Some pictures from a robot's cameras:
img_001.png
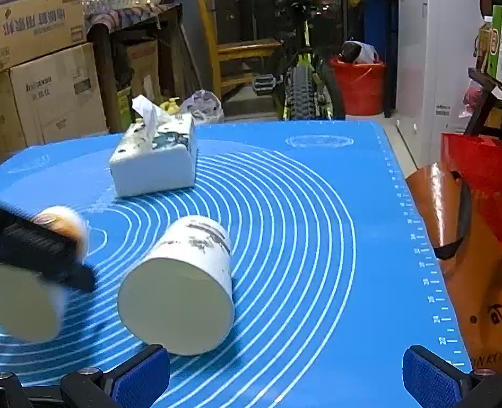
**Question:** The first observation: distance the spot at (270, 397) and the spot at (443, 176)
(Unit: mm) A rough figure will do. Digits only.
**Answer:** 557

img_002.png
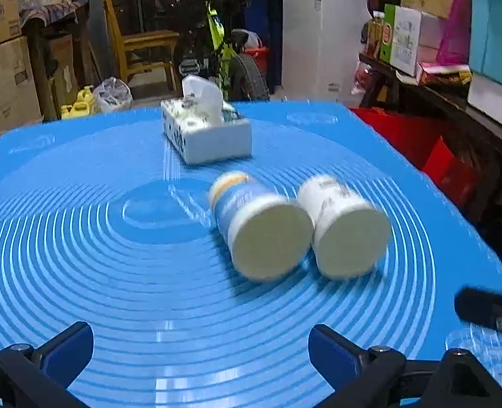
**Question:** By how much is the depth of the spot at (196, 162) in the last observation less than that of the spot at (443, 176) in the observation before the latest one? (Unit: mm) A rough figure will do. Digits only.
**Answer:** 184

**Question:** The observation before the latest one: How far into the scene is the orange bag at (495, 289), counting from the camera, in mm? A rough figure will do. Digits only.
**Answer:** 545

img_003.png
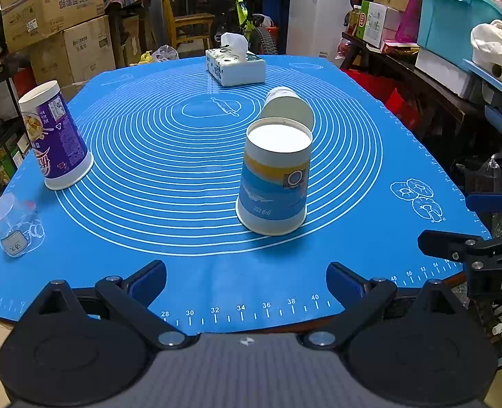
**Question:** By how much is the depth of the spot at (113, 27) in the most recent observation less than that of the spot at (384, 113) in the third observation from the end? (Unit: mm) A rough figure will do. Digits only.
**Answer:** 1096

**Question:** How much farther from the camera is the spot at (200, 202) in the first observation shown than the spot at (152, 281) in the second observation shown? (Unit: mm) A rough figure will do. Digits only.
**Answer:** 130

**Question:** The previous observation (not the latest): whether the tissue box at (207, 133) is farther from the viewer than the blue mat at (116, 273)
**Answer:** yes

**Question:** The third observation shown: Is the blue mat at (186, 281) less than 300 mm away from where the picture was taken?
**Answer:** yes

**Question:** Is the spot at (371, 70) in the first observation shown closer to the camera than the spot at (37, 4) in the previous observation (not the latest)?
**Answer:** no

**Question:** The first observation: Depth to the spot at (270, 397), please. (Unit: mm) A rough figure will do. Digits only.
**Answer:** 197

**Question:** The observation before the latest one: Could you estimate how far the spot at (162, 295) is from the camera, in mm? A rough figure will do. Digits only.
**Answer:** 266

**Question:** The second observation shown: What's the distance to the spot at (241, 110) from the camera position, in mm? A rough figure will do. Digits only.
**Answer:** 629

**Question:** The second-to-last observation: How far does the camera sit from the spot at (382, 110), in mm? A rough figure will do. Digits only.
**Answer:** 1249

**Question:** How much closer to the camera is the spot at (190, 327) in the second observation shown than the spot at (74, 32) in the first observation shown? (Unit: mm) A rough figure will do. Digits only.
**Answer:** 927

